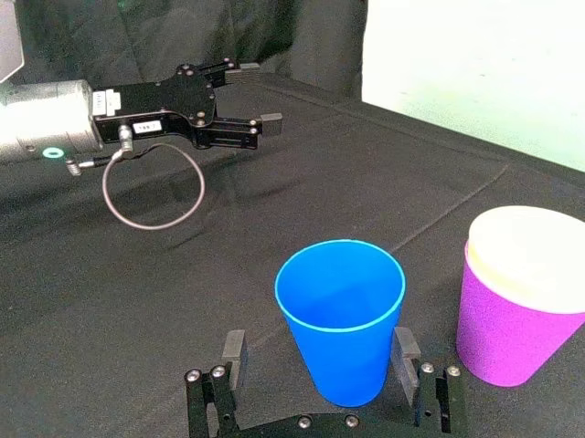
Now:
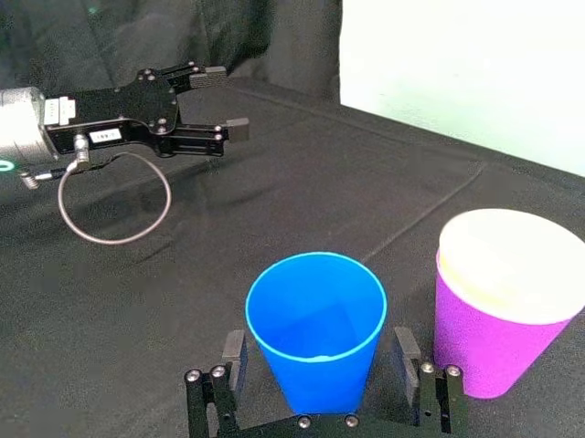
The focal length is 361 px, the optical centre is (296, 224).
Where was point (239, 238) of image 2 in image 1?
[266, 229]
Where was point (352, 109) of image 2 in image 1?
[377, 107]
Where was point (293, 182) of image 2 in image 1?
[319, 176]
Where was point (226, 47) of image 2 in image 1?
[251, 43]
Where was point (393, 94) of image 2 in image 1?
[415, 93]
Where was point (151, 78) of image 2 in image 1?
[189, 73]
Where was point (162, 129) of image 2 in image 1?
[201, 121]
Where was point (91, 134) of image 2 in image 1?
[134, 125]
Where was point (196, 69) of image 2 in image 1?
[231, 65]
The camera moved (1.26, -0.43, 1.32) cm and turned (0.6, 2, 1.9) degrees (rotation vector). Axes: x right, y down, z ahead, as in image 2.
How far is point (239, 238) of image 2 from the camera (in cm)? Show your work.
In image 1: (266, 229)
Lens distortion: small
Corrected for the turn = (266, 229) rotated by (-0.6, -2, -1.9) degrees = (254, 234)
Disparity in x = 254 - 239 = 15 px
Pixels from centre = 254 - 296 = -42 px
Depth = (focal length × move right - pixels from centre × move ahead) / disparity = (361 × 1.26 - (-42) × 1.32) / 15 = (454.86 - (-55.44)) / 15 = 510.3 / 15 = 34.0 cm
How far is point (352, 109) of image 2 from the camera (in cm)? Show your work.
In image 1: (377, 107)
Lens distortion: small
Corrected for the turn = (377, 107) rotated by (-0.6, -2, -1.9) degrees = (360, 110)
Disparity in x = 360 - 352 = 8 px, too small to triangulate
Estimated depth ≈ 57.0 cm
